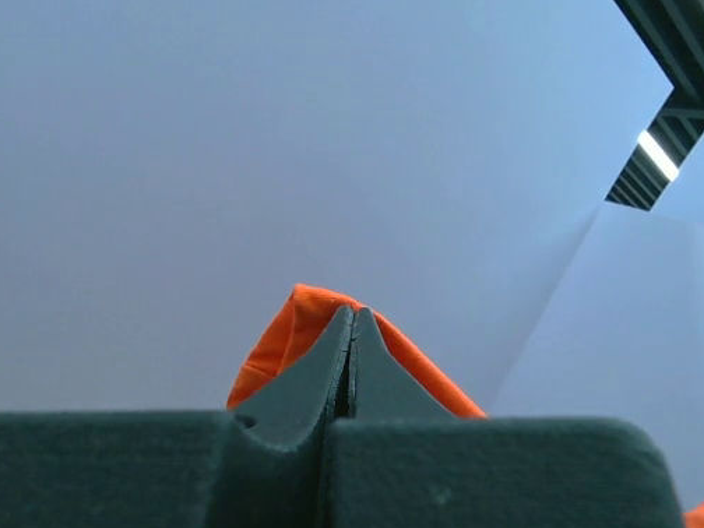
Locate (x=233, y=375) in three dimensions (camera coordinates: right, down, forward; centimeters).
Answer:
(-17.8, 16.8, 84.4)

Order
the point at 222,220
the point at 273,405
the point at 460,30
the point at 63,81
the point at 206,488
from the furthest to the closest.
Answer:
the point at 460,30
the point at 222,220
the point at 63,81
the point at 273,405
the point at 206,488

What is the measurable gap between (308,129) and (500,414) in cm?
72.2

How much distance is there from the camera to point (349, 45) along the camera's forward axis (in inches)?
29.65

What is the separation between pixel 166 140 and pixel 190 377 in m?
0.343

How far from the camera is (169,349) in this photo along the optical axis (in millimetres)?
782

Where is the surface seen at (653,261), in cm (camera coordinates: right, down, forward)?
(57.8, -0.4, 101.9)

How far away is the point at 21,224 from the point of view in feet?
2.128

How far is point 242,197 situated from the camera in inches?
29.83

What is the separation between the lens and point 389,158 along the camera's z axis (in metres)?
0.840

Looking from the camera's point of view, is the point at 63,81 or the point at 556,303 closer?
the point at 63,81

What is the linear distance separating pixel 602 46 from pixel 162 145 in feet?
2.588

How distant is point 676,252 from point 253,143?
79.8 centimetres

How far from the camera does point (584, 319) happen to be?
42.44 inches

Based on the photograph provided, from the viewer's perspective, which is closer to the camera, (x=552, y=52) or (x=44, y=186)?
(x=44, y=186)

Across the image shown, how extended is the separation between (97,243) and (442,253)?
1.772 feet

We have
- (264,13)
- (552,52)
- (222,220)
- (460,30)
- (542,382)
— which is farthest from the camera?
(542,382)

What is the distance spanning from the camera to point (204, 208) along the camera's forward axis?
29.10 inches

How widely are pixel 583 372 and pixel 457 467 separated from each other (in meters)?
1.120

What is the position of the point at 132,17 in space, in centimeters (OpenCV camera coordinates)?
(-25.2, -28.3, 62.9)

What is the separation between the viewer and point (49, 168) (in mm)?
643

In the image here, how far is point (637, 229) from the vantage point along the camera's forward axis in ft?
3.492

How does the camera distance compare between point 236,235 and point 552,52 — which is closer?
point 236,235
